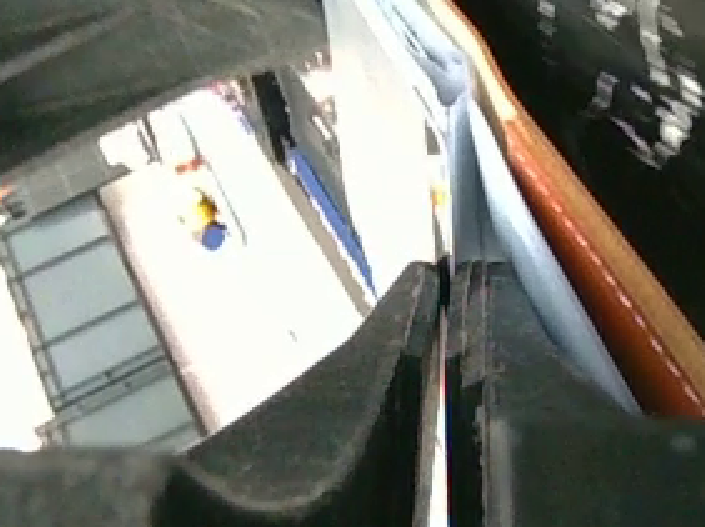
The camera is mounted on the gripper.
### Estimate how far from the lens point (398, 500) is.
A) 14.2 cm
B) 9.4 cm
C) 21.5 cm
B)

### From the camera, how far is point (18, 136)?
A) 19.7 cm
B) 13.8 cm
A)

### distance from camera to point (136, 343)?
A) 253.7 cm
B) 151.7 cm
A)

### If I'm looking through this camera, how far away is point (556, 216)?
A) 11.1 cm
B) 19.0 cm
A)

